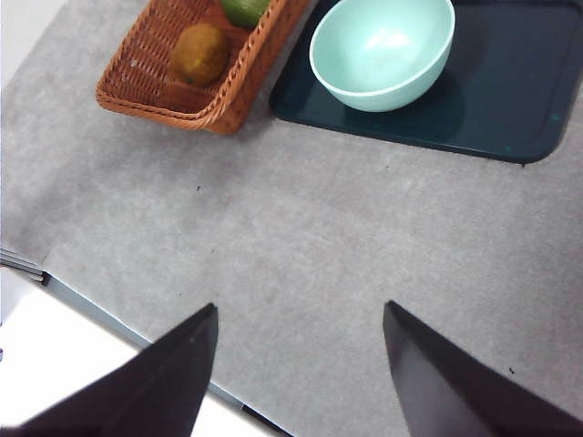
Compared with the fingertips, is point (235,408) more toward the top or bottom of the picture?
bottom
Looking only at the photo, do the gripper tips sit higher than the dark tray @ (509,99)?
no
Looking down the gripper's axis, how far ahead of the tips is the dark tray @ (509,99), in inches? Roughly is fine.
approximately 9 in
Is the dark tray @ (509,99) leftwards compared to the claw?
no
